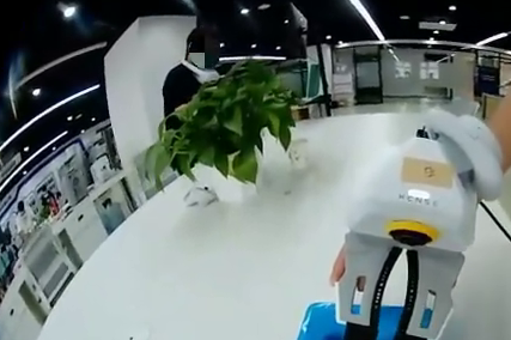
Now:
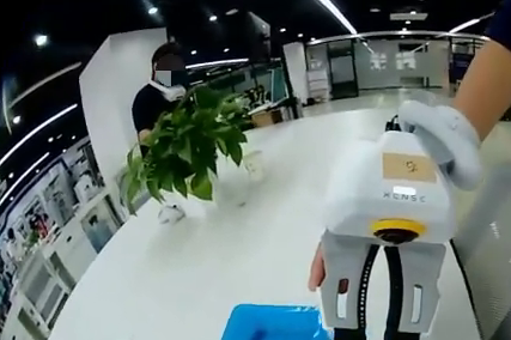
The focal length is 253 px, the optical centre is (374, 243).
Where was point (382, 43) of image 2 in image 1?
[407, 52]
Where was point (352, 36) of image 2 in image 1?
[380, 42]
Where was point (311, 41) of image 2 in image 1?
[339, 44]
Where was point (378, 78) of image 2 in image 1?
[402, 86]
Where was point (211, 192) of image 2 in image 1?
[255, 173]
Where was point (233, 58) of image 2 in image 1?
[260, 54]
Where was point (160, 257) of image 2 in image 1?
[187, 241]
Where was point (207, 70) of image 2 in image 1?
[233, 64]
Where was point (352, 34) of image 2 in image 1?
[380, 40]
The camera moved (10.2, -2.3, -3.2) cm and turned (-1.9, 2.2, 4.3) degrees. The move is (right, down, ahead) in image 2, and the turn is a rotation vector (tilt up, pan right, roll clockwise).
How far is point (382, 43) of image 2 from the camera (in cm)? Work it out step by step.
In image 1: (407, 52)
Lens distortion: too large to triangulate
Depth ≈ 454.5 cm
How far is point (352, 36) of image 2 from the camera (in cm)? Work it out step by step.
In image 1: (380, 42)
Lens distortion: too large to triangulate
Depth ≈ 444.3 cm
